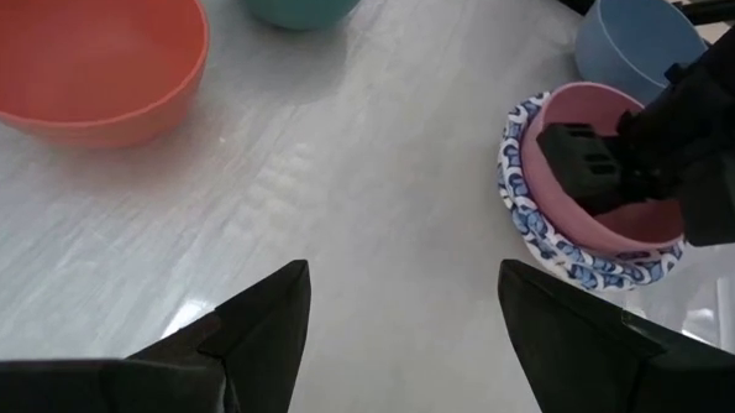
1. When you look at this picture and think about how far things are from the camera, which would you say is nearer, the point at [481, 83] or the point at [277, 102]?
The point at [277, 102].
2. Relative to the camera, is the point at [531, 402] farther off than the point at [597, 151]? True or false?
True.
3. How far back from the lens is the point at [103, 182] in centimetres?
About 28.4 centimetres.
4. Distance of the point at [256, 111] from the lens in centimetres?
About 34.4 centimetres.
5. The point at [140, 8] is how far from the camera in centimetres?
About 30.3 centimetres.
